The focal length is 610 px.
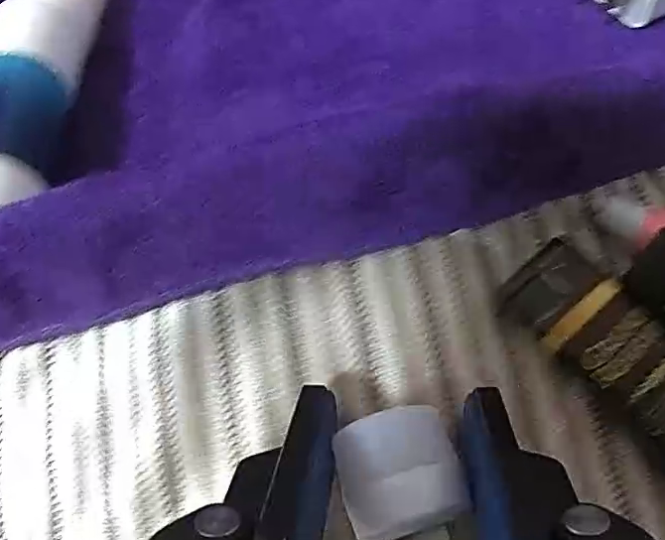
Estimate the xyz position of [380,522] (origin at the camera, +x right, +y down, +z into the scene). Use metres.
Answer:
(0.008, 0.045, 0.101)

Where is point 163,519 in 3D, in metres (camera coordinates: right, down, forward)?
(-0.037, 0.053, 0.120)

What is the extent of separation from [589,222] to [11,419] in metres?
0.152

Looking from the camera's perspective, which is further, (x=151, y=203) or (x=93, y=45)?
(x=93, y=45)

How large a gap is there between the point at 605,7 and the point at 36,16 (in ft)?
0.574

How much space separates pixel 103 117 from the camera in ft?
0.542

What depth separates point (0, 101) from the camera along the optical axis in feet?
0.432

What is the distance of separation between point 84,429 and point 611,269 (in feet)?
0.427

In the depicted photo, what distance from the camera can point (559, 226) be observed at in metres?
0.142

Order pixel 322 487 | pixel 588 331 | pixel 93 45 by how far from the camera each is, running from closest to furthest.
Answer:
pixel 322 487, pixel 588 331, pixel 93 45

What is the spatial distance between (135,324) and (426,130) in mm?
81

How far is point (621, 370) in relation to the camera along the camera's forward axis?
0.377 ft

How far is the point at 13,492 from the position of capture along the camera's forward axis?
0.125 metres

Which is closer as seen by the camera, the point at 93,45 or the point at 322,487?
the point at 322,487

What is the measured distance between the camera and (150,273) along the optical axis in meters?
0.130

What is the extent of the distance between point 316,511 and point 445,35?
13.8cm

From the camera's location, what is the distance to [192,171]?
115mm

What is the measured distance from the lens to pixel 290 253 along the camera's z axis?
0.447 ft

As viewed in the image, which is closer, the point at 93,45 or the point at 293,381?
the point at 293,381

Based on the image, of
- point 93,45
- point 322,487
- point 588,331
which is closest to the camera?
point 322,487

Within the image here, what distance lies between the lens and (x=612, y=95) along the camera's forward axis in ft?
0.381

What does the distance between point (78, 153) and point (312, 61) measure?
72 millimetres

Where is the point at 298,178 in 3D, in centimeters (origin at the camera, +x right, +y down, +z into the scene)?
(-0.7, -1.8, 11.8)
